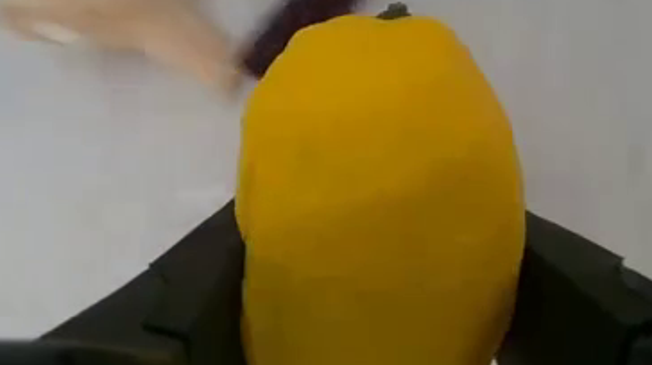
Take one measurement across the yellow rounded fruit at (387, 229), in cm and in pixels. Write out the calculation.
Physical span: about 3.9 cm
Edge pixels: (240, 229), (523, 229)
Span in pixels = 523 - 240 = 283 px
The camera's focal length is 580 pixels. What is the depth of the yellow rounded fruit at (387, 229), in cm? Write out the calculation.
Distance from the camera = focal length * physical span / span in pixels = 580 * 3.9 / 283 = 8.0 cm
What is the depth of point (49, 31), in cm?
14.7
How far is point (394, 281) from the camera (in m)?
0.076
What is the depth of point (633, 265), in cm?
15.7
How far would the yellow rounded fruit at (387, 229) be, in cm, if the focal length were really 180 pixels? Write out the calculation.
Distance from the camera = focal length * physical span / span in pixels = 180 * 3.9 / 283 = 2.5 cm
